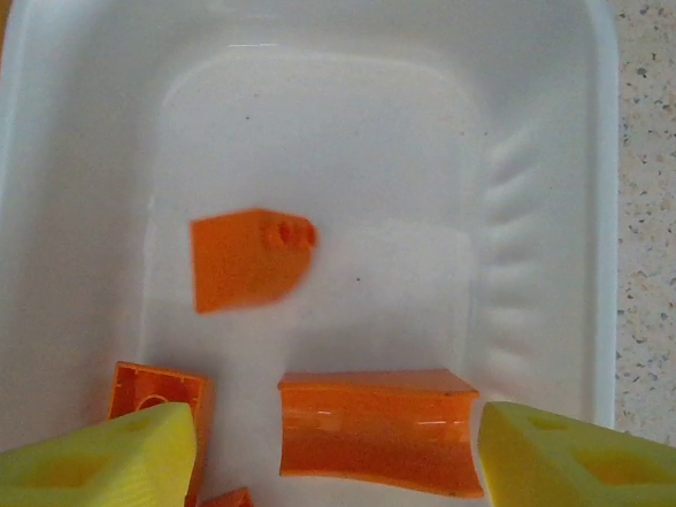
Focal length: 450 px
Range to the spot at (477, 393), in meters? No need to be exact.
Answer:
0.15 metres
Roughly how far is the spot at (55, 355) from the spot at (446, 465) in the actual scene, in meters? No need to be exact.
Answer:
0.13 metres
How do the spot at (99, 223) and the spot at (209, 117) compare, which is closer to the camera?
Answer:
The spot at (99, 223)
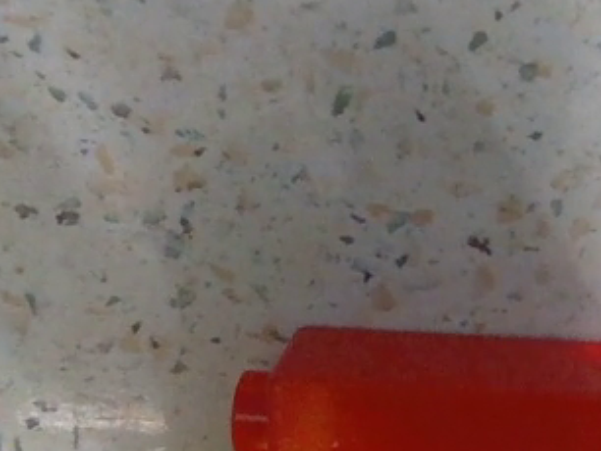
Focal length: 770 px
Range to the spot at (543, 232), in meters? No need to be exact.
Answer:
0.08 metres
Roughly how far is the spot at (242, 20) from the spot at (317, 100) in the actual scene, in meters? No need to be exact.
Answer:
0.01 metres
